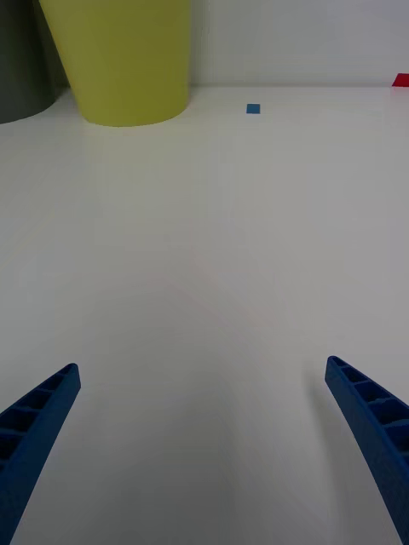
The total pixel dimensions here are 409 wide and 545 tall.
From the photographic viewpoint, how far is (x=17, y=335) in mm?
205

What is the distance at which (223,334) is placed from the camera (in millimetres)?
202

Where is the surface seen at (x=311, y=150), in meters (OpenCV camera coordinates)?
(0.125, -0.142, 0.378)

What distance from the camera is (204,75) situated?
538 mm

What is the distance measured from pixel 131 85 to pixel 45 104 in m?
0.171

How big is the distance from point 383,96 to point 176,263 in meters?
0.469

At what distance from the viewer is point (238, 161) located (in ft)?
1.186

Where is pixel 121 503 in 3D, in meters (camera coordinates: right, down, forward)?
(-0.034, 0.098, 0.141)

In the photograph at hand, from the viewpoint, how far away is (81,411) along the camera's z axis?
0.170 m

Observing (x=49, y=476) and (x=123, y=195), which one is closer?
(x=49, y=476)

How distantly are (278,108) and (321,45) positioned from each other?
0.451 ft

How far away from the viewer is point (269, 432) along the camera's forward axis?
16.1 cm

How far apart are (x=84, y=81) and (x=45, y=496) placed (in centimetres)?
42.9

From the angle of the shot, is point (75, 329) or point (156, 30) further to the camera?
point (156, 30)

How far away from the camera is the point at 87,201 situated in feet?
1.022

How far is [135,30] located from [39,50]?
7.25 inches

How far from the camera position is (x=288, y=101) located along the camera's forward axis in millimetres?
491

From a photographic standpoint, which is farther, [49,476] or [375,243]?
[375,243]

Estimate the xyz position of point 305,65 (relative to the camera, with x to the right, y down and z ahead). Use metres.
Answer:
(0.164, -0.331, 0.521)

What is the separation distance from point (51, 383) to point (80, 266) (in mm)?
134

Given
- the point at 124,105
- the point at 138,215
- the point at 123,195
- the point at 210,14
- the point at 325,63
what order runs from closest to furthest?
1. the point at 138,215
2. the point at 123,195
3. the point at 124,105
4. the point at 210,14
5. the point at 325,63

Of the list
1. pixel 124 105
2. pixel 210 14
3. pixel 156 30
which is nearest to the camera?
pixel 156 30

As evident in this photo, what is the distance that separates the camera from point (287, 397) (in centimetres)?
17.3
